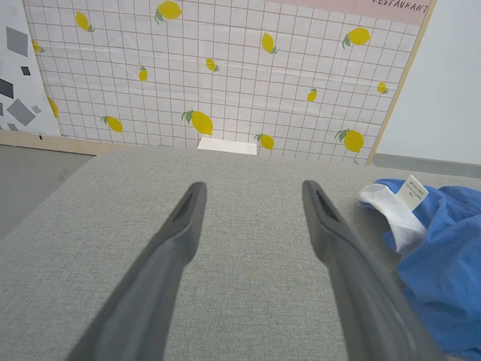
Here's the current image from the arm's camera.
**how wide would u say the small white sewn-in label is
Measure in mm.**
22 mm.

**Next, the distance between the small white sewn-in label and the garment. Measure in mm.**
73 mm.

